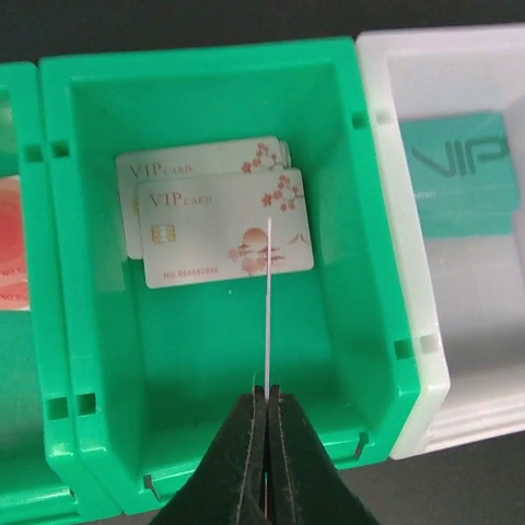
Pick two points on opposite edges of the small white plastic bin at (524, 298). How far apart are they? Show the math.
Actual span ≈ 18.4 cm
Opposite edges: (485, 27), (510, 432)
Apparent span = √((510 − 485)² + (432 − 27)²) = 406 px
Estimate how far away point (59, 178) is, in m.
0.15
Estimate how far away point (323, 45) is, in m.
0.17
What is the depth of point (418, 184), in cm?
23.2
